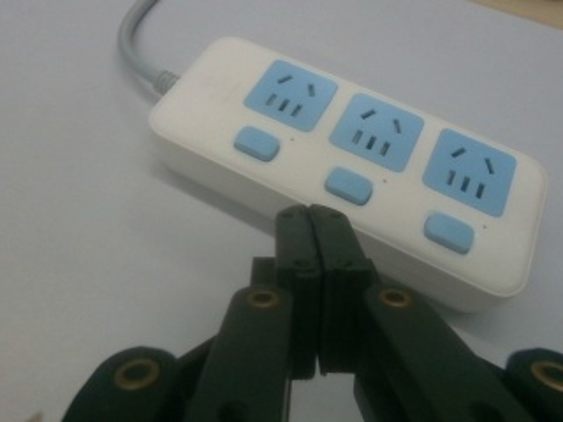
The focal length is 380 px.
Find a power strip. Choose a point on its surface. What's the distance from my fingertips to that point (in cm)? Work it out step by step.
Where the fingertips would meet: at (303, 240), depth: about 11.2 cm
Power strip: at (285, 136), depth: about 16.2 cm
Forward = object depth - fingertip depth = 16.2 - 11.2 = 5.0 cm
Right of the fingertips: about -0.4 cm
Down from the fingertips: about -4.0 cm
Distance = sqrt(forward^2 + right^2 + down^2) = sqrt(5.0^2 + (-0.4)^2 + (-4.0)^2) = 6.4 cm
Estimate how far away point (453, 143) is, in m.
0.16
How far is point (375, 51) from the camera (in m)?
0.23
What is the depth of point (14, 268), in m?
0.16
